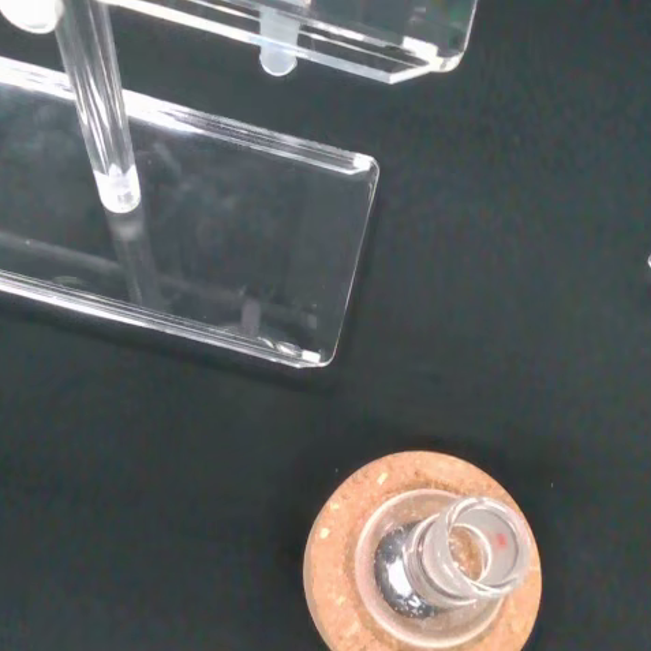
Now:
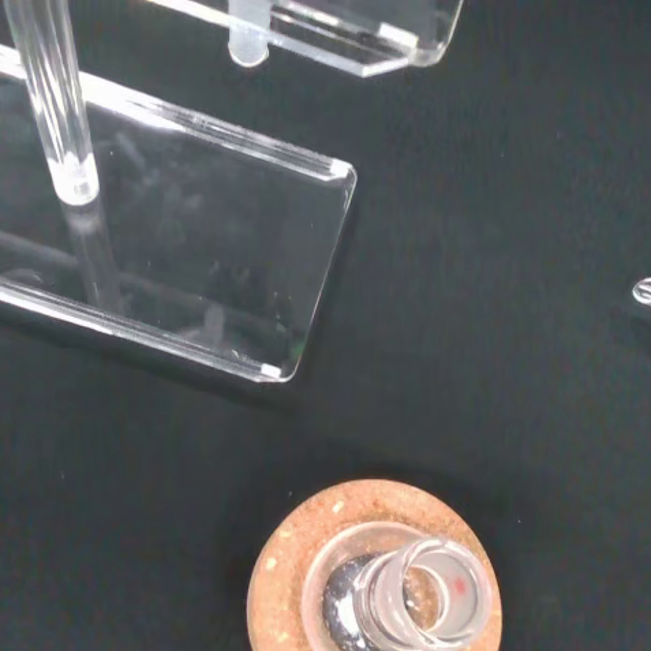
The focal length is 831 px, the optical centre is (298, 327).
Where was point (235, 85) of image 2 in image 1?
[259, 90]
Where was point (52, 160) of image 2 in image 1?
[98, 172]
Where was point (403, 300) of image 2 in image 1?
[430, 283]
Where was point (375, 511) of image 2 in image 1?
[417, 480]
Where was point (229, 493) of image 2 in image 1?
[279, 472]
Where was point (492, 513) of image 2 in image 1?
[526, 478]
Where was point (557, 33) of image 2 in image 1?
[563, 19]
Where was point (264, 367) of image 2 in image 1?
[304, 354]
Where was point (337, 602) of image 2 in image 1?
[388, 565]
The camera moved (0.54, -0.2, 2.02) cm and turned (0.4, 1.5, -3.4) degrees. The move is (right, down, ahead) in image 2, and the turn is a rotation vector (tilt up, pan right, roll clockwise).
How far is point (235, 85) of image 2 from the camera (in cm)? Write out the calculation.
Same point in image 1: (259, 90)
Lens distortion: small
Without the rotation = (259, 90) rotated by (-0.4, -1.5, 3.4) degrees = (251, 93)
Shift in x = 251 - 235 = 16 px
Pixels from centre = 251 - 298 = -47 px
Depth = (focal length × move right - pixels from centre × move ahead) / shift = (831 × 0.54 - (-47) × 2.02) / 16 = (448.74 - (-94.94)) / 16 = 543.68 / 16 = 34.0 cm
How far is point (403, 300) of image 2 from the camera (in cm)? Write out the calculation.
Same point in image 1: (430, 283)
Lens distortion: small
Without the rotation = (430, 283) rotated by (-0.4, -1.5, 3.4) degrees = (410, 296)
Shift in x = 410 - 403 = 7 px, too small to triangulate
Estimated depth ≈ 32.1 cm
